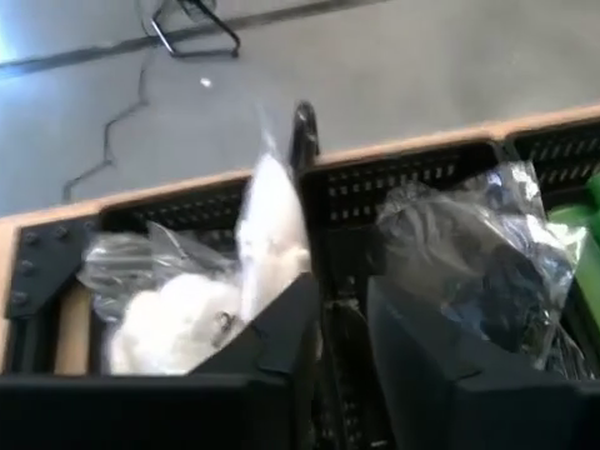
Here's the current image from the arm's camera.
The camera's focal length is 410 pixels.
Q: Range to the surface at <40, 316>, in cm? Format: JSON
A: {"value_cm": 24.1}
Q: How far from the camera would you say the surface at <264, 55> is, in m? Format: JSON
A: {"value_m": 1.493}
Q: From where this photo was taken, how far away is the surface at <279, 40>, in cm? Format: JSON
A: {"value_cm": 151.5}
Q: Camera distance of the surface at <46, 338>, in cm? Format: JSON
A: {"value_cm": 24.0}
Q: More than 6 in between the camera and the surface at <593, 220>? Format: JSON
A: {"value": true}
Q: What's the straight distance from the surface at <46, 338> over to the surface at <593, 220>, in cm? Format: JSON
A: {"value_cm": 31.4}
